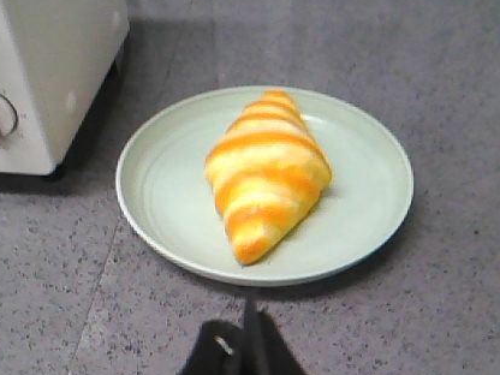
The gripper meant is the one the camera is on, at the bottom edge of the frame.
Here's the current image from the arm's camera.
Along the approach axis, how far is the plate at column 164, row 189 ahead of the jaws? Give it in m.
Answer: 0.293 m.
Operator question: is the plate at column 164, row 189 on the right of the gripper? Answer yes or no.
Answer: No.
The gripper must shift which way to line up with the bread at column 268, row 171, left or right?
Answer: Right.
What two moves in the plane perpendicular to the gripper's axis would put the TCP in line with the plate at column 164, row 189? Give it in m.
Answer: 0.050 m left, then 0.066 m down.
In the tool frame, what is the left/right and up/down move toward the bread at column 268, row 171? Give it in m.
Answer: 0.020 m right, then 0.040 m down.
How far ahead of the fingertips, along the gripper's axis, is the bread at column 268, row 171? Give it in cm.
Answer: 25.3 cm.
